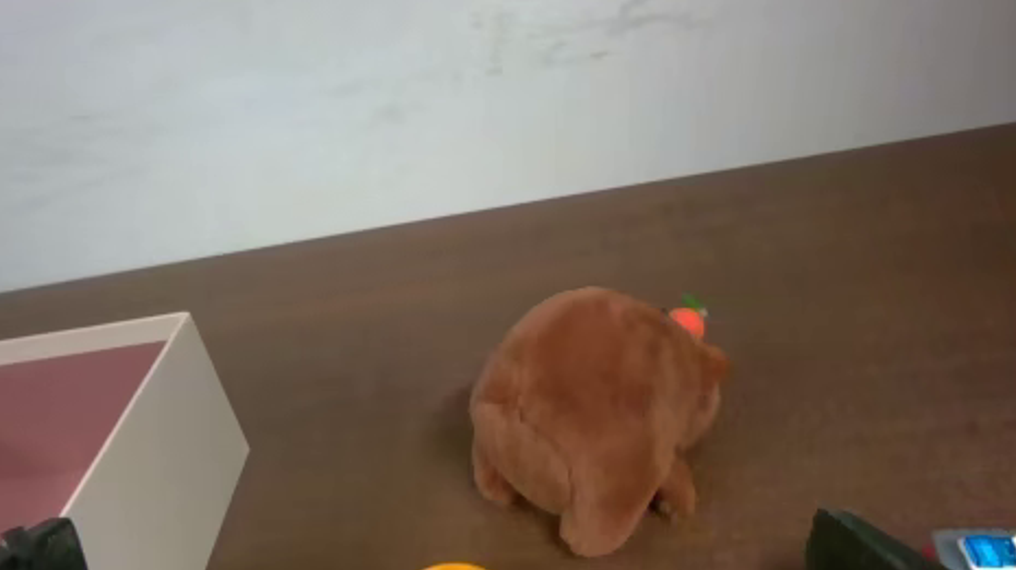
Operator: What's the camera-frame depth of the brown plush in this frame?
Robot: Its depth is about 27.6 cm.
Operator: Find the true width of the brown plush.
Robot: About 9.9 cm across.
